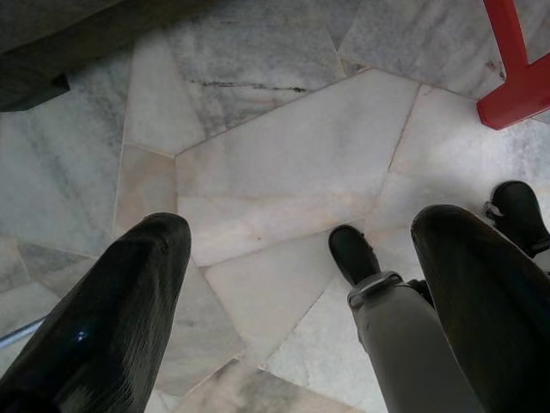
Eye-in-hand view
**Do you have the marble floor in sight? Return a boolean.**
True

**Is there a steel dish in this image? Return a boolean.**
False

**Can you estimate how far point x=177, y=55 is from point x=382, y=134, in mm? A rough figure will do.**
416 millimeters.

